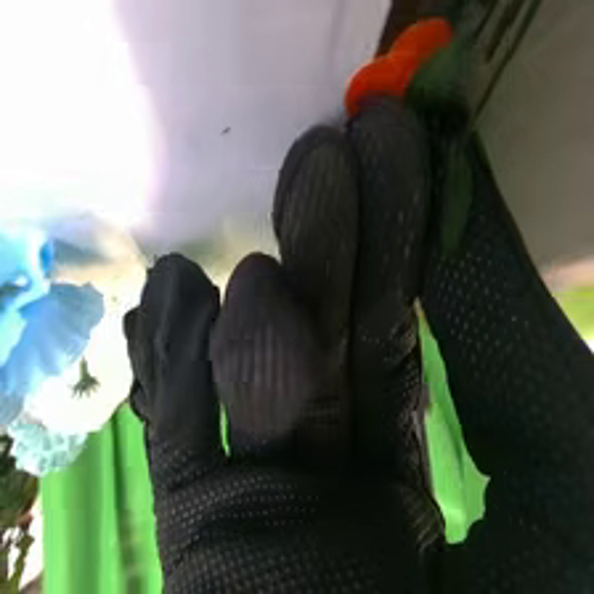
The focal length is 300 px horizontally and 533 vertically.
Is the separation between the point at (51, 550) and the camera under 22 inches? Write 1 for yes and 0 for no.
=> 0
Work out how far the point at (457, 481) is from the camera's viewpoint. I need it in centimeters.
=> ~118.1 centimeters
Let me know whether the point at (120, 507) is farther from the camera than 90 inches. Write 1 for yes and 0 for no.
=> 0
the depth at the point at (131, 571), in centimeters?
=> ~108.2 centimeters
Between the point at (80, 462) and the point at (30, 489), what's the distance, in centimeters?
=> ~169.5 centimeters
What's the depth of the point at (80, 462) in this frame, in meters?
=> ~1.104 meters
